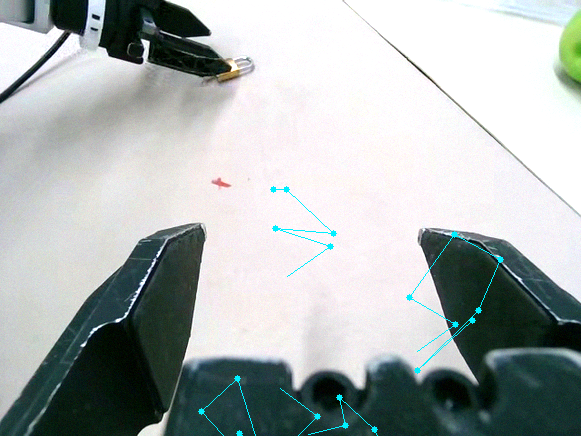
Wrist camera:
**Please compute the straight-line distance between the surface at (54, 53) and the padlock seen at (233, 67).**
19.8 centimetres.

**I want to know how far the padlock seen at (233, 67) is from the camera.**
34.2 centimetres.

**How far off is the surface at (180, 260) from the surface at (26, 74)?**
38.6 centimetres.

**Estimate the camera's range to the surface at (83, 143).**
30.1 centimetres.

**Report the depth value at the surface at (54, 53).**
37.1 centimetres.

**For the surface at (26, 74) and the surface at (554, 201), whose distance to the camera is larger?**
The surface at (26, 74).

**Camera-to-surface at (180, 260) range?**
8.0 centimetres.

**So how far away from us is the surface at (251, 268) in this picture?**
23.0 centimetres.

